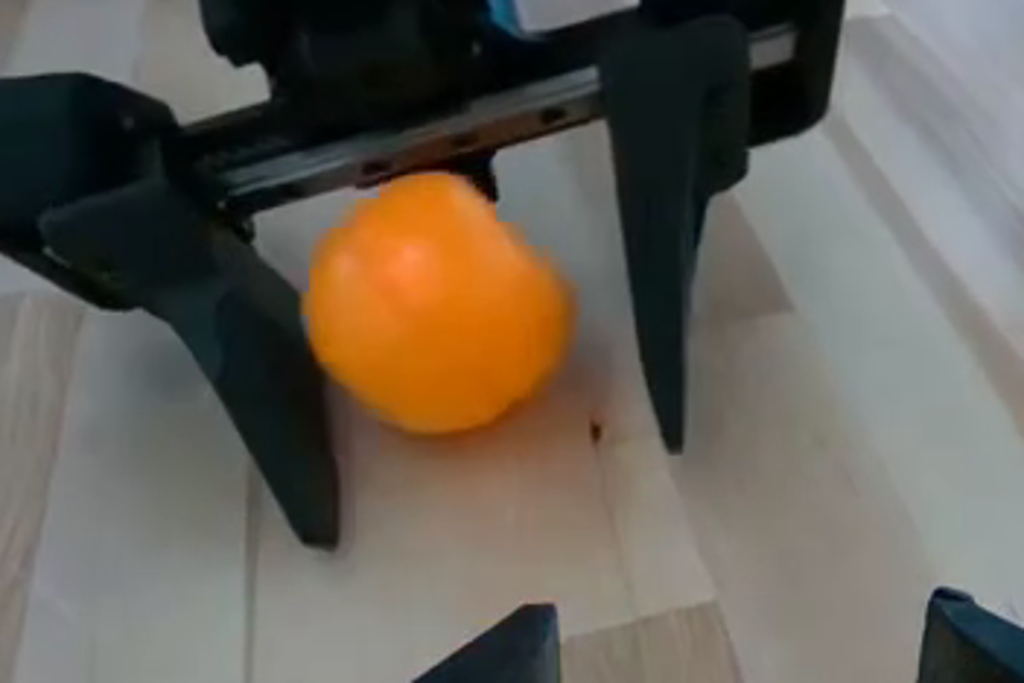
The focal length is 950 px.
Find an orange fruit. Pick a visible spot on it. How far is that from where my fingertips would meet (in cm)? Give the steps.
Where the fingertips would meet: pixel (732, 643), depth ≈ 11.0 cm
Orange fruit: pixel (439, 302), depth ≈ 18.0 cm
Ahead = object depth - fingertip depth = 18.0 - 11.0 = 7.0 cm
Right of the fingertips ≈ -4.9 cm
Down from the fingertips ≈ -5.3 cm
Total distance = sqrt(ahead^2 + right^2 + down^2) = sqrt(7.0^2 + (-4.9)^2 + (-5.3)^2) = 10.1 cm
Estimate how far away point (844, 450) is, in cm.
21.1
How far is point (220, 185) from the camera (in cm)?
20.1
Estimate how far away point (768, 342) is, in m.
0.234
